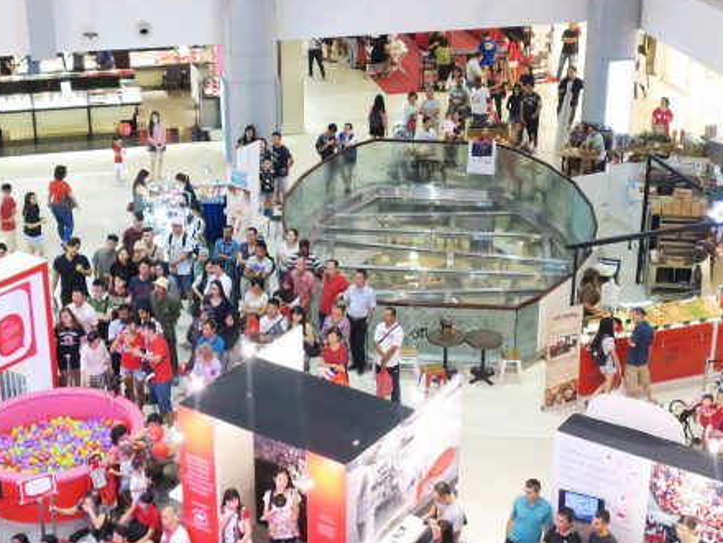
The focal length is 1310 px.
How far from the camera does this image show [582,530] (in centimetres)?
1092

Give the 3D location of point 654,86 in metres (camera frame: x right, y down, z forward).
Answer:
(6.06, -3.82, 26.77)

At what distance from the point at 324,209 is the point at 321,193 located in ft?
0.86

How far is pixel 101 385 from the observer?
47.6ft

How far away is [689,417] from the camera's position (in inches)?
552

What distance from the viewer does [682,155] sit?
65.4 ft

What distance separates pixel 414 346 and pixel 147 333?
335 cm

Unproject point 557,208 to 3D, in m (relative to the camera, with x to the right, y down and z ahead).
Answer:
(2.74, -0.88, 18.19)

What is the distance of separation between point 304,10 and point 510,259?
5.47m

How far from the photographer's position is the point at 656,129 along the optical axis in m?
21.4

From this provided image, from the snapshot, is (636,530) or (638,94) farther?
(638,94)

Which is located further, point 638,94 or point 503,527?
point 638,94

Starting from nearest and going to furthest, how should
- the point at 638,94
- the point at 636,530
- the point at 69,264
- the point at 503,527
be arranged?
the point at 636,530 < the point at 503,527 < the point at 69,264 < the point at 638,94

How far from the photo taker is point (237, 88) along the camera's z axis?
1990 cm

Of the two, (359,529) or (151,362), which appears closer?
(359,529)

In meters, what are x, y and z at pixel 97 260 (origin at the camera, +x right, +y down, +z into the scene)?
(-3.15, -0.13, 15.91)

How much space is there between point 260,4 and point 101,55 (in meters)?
4.33

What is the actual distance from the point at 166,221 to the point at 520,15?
7.02 meters

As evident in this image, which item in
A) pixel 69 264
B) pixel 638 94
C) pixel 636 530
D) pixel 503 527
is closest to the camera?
pixel 636 530

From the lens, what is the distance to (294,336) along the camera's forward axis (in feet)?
43.0

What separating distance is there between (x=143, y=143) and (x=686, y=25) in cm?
953

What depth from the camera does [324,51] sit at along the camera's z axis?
1111 inches

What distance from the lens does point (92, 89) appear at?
22.9 meters
